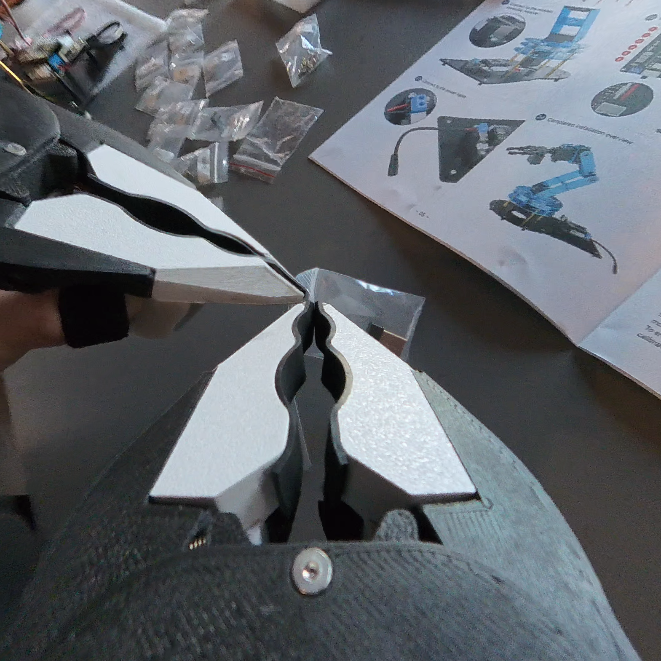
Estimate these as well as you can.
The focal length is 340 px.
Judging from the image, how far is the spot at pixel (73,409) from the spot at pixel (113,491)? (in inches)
8.1in

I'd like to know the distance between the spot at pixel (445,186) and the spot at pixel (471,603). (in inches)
8.1in

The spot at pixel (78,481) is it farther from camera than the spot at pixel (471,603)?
Yes

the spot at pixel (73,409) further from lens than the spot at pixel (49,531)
Yes

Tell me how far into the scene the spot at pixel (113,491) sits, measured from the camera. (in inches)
2.5in

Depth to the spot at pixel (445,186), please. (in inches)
8.1in

